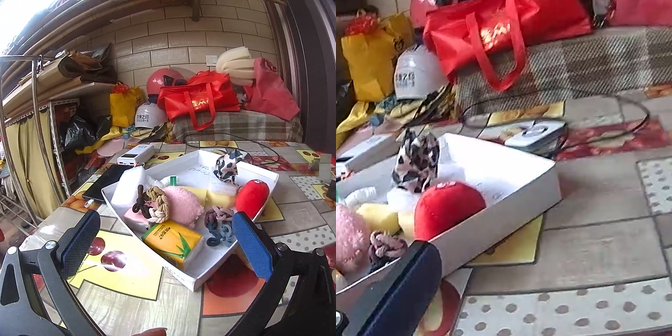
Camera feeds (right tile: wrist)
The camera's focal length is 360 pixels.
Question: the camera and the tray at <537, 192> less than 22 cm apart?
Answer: no

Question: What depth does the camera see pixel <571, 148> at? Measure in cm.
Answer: 49

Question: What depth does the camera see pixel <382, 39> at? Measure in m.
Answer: 1.00

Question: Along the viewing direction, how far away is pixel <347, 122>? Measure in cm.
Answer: 104

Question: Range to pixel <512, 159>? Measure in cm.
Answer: 42

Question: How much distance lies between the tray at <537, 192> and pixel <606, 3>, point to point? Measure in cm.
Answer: 72

